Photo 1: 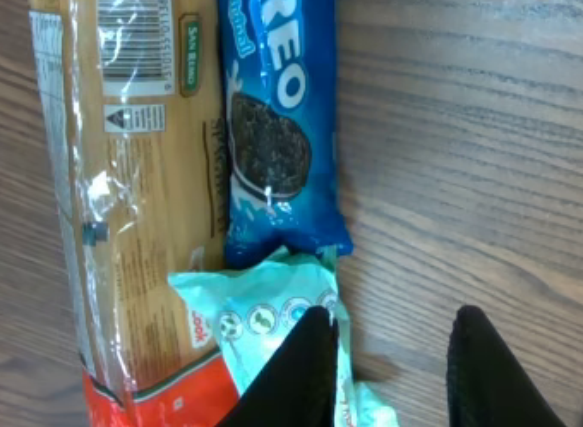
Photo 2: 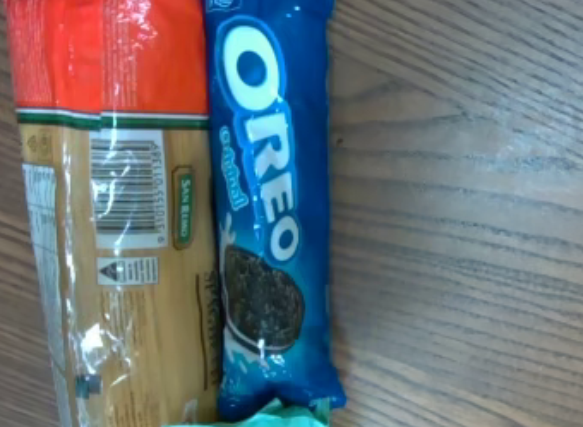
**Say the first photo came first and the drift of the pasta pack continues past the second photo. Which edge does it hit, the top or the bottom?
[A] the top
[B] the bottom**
B

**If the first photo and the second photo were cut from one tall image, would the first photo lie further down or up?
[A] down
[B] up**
A

